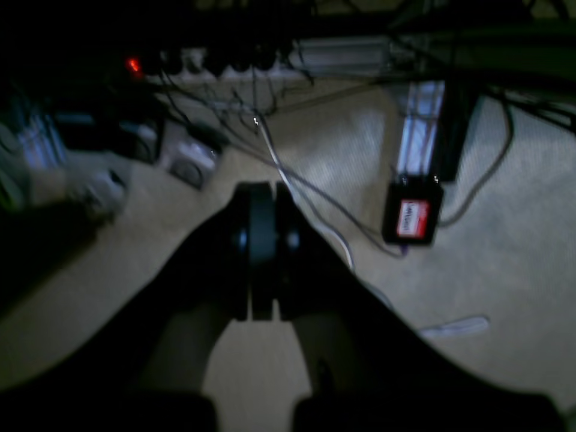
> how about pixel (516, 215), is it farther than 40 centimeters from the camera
No.
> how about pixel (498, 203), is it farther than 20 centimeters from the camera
Yes.
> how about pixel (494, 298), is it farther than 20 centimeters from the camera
Yes.
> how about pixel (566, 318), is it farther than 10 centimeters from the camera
Yes.
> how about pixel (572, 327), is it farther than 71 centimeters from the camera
No.
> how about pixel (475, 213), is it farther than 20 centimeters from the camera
Yes.
